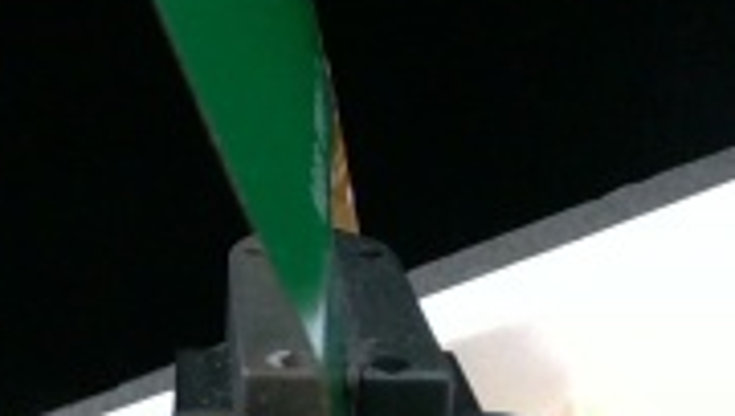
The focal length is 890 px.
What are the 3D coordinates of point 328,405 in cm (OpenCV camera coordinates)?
(-0.4, 1.8, 7.9)

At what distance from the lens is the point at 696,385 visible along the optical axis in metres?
0.333

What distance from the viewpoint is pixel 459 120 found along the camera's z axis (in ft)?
3.333

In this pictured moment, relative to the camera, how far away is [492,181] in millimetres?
1072

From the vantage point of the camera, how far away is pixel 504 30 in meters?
0.979

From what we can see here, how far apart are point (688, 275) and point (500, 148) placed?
66.2 centimetres

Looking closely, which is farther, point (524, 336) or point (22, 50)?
point (22, 50)

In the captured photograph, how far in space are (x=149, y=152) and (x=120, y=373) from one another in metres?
0.302

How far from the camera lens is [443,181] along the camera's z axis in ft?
3.437

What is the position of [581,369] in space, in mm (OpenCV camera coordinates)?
(64, 49, 283)

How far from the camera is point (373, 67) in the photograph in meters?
0.946

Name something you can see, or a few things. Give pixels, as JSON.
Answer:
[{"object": "packet", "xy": [230, 50]}]

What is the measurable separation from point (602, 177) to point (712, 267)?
2.432 feet

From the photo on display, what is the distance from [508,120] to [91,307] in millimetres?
515

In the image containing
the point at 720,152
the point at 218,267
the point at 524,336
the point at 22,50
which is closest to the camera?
the point at 524,336

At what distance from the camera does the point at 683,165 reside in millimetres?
1159

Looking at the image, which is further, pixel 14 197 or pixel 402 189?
pixel 402 189

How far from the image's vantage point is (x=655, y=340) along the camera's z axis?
0.332m
